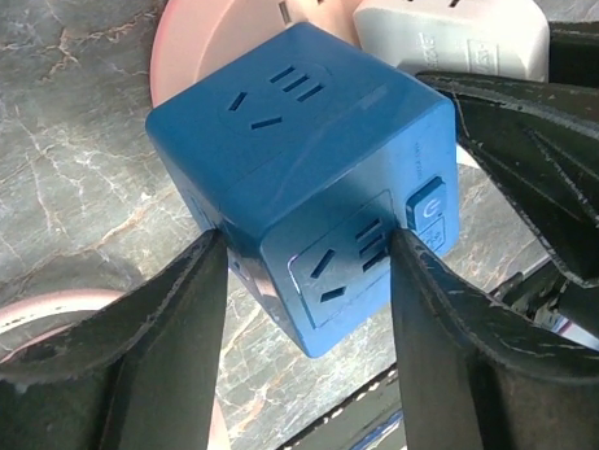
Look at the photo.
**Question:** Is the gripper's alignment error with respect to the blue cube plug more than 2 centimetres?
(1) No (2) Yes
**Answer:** (2) Yes

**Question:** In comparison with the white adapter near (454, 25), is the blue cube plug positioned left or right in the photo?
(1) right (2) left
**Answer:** (2) left

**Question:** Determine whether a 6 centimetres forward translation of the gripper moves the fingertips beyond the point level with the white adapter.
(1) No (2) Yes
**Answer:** (2) Yes

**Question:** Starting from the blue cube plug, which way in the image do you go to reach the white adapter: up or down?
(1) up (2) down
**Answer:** (1) up

